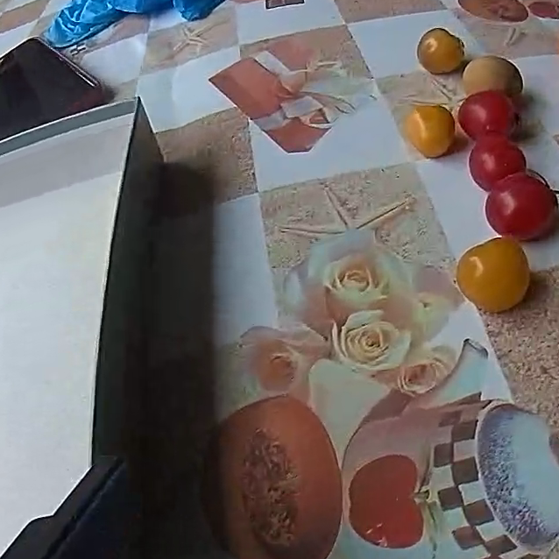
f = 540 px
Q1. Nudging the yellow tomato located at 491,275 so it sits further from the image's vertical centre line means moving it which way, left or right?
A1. right

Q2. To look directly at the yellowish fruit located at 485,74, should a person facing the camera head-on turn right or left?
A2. left

